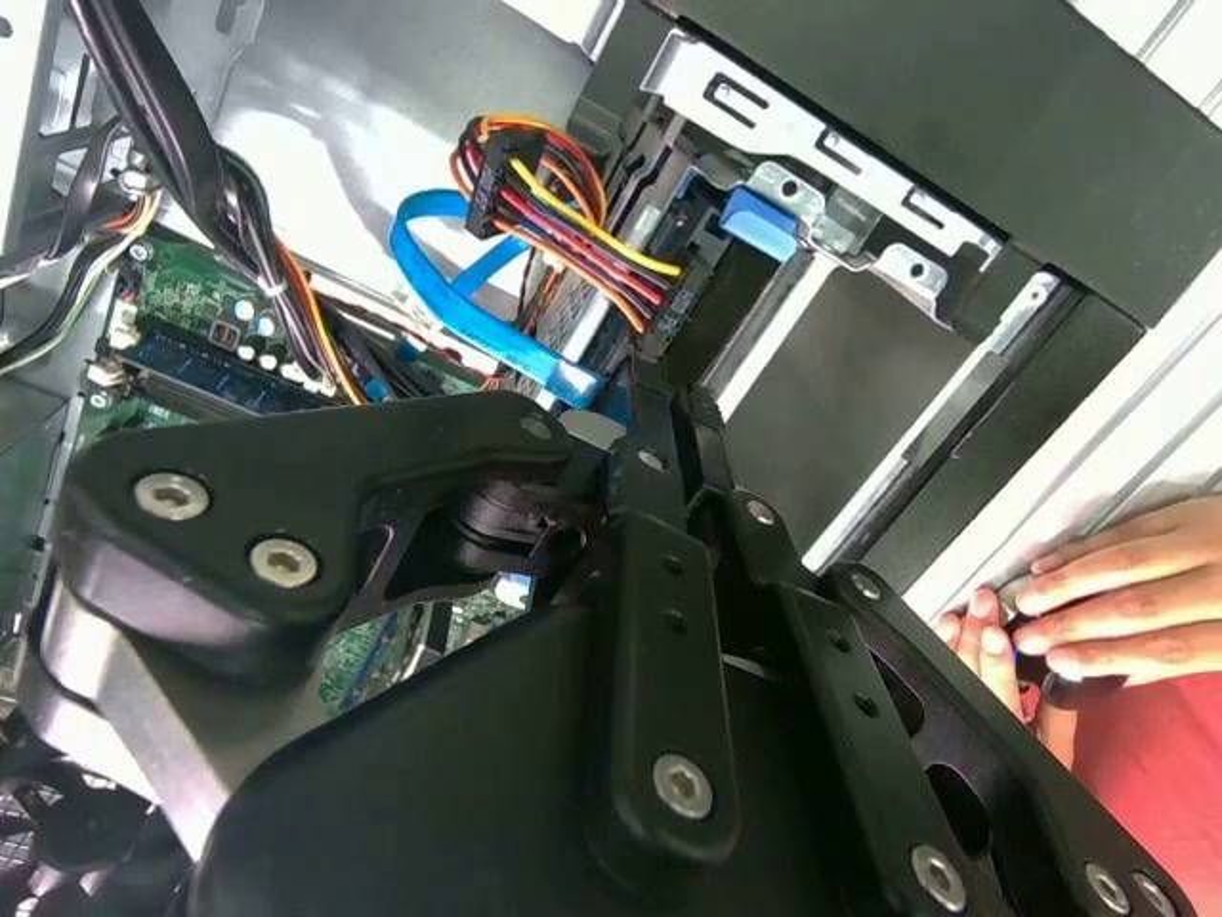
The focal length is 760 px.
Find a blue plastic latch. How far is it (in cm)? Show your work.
Position in the image: (753, 220)
Edges: (727, 205), (796, 243)
Apparent size = √((796 − 727)² + (243 − 205)²) = 79 px
True size ≈ 1.7 cm
Distance from the camera = focal length × true size / apparent size = 760 × 1.7 / 79 = 16.4 cm
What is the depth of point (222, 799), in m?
0.063
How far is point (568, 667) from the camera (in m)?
0.082
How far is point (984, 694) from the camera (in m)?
0.109
